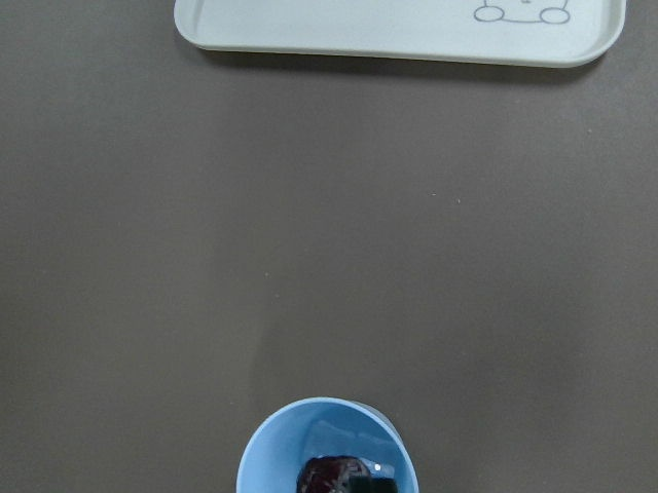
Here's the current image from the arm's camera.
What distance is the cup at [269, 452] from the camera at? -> About 9.0 inches.
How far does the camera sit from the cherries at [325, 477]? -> About 8.3 inches.
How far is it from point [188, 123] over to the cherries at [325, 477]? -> About 10.0 inches.
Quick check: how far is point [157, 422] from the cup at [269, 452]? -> About 4.3 inches.
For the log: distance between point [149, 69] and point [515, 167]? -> About 10.8 inches.
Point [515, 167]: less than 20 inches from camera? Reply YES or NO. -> YES.
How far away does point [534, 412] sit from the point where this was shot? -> About 10.3 inches.
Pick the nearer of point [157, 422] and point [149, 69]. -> Point [157, 422].
